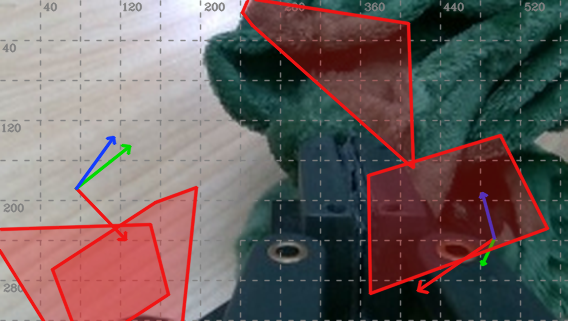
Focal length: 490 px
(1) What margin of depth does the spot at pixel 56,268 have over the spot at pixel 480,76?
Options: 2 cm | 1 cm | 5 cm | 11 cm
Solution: 5 cm
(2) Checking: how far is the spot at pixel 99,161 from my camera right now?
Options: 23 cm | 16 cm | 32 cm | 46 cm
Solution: 23 cm
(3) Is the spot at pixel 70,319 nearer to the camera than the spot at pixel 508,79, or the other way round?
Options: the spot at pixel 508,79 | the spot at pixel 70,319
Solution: the spot at pixel 508,79
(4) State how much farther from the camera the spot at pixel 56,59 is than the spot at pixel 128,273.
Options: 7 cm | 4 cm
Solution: 7 cm
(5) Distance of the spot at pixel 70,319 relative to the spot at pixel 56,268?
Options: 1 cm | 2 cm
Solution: 2 cm
